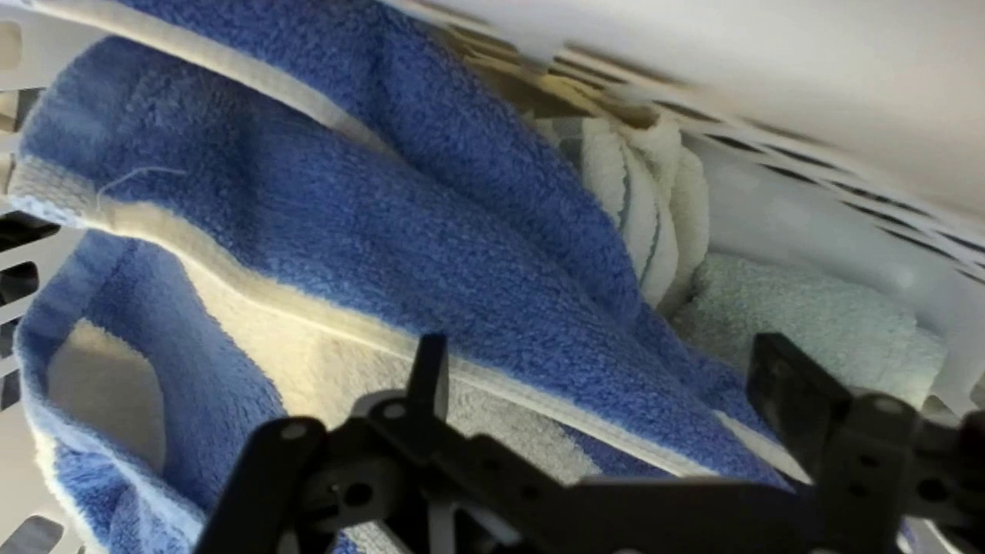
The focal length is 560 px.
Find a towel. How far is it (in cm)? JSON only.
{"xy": [856, 332], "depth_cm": 26.8}
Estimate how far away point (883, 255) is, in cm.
26.9
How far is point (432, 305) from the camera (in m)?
0.159
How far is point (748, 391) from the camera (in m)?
0.163
